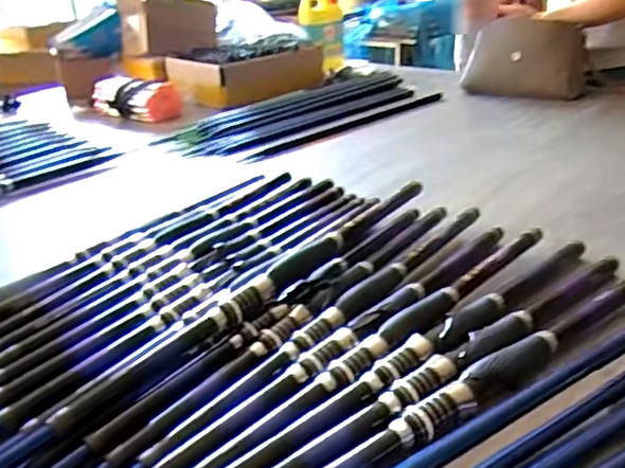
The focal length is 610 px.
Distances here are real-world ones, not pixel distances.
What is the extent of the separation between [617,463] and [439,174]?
24.76 inches

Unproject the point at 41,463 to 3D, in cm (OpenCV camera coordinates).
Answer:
(-20.3, 17.2, 45.8)

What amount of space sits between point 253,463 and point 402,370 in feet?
0.491

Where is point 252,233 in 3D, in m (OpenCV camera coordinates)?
(-0.077, -0.001, 0.791)

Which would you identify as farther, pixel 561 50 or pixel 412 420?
pixel 561 50

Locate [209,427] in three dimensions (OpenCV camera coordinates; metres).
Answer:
(-0.082, 0.153, 0.485)

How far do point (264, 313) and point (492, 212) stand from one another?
389 millimetres

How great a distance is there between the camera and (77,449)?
1.527 feet

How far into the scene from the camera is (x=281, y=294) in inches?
25.32

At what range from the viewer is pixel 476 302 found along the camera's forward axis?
1.981 ft

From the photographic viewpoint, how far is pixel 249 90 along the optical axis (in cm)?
156.4

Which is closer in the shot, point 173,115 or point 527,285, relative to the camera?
point 527,285

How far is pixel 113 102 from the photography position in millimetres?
1502

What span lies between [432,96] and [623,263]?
0.847 meters

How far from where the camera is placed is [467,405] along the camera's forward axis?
0.482 m

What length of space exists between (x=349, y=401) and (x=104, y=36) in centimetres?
157.5

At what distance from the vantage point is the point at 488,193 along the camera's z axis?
2.996 ft

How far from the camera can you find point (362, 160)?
3.592ft

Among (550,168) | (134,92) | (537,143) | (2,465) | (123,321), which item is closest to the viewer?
(2,465)

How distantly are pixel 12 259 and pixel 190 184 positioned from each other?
1.107ft

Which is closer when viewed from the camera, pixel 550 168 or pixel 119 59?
pixel 550 168

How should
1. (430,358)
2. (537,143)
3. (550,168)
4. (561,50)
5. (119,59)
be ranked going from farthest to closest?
(119,59), (561,50), (537,143), (550,168), (430,358)

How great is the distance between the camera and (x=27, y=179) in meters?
1.097
